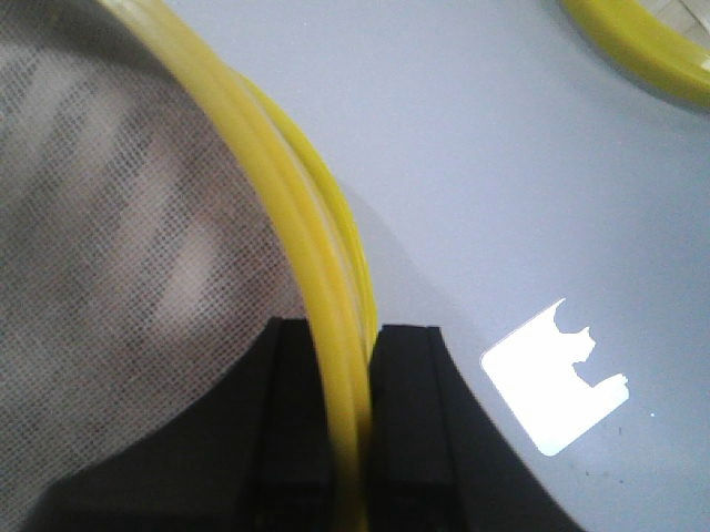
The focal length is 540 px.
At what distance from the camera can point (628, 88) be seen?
0.827ft

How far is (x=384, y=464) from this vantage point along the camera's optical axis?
0.07 m

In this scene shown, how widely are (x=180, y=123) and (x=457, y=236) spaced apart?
0.439ft

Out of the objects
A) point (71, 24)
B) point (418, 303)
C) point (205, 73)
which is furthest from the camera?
point (418, 303)

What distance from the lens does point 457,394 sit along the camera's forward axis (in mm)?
90

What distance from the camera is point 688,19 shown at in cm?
23.5

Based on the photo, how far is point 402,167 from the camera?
9.45 inches

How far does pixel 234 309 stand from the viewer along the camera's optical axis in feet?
0.49

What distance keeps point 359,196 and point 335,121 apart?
1.40 inches

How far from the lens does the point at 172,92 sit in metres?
0.14

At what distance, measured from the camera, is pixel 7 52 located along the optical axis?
142 millimetres

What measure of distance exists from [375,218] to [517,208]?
0.06 metres

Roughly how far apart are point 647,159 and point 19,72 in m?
0.24

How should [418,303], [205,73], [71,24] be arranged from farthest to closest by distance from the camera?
[418,303] → [71,24] → [205,73]

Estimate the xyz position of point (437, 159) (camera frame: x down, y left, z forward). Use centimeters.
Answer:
(-3.7, -3.6, 24.2)

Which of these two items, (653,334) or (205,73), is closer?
(205,73)

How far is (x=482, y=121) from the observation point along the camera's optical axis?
0.24 m

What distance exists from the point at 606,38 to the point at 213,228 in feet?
0.66

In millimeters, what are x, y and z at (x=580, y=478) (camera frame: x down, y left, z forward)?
(99, -94, 229)

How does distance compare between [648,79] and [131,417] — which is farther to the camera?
[648,79]

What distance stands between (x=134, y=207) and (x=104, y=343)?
0.04 meters

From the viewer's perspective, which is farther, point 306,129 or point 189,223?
point 306,129

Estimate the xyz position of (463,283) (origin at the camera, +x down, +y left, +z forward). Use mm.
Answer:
(18, -46, 236)
